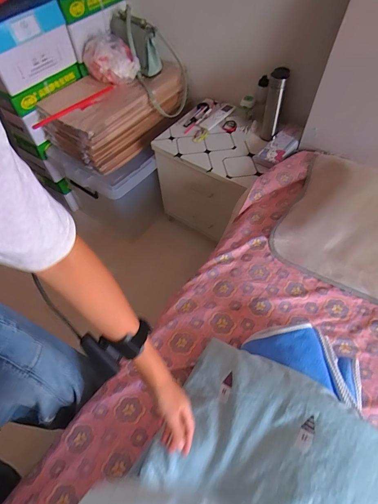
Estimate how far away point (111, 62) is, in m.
1.182
